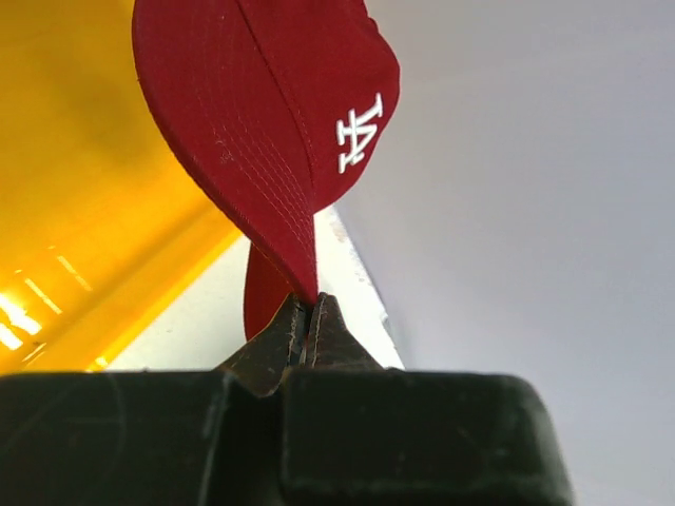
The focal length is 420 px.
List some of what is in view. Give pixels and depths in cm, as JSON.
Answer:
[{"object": "yellow tray", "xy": [62, 211], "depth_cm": 31.3}, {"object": "red hat", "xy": [264, 116], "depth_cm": 14.2}]

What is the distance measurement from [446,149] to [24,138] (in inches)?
15.15

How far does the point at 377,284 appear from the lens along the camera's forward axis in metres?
0.70

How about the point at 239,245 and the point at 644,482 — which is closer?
the point at 239,245

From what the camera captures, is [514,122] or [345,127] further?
[514,122]

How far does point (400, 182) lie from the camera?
20.52 inches

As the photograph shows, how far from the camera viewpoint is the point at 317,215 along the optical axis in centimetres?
57.2

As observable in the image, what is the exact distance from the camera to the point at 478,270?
568 millimetres

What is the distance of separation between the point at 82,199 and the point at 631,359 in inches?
26.42

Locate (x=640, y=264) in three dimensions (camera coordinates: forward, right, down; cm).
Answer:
(44.6, 33.9, 0.8)

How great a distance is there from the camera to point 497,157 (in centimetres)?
43.4

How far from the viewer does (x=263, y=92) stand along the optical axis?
146 millimetres

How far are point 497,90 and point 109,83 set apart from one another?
0.34 meters

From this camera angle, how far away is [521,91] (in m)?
0.38

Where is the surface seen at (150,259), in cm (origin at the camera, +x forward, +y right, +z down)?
(35.5, -15.4, 0.2)

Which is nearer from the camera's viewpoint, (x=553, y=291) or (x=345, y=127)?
(x=345, y=127)

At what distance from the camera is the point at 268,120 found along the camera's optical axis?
143 millimetres

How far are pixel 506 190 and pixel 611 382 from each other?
367mm
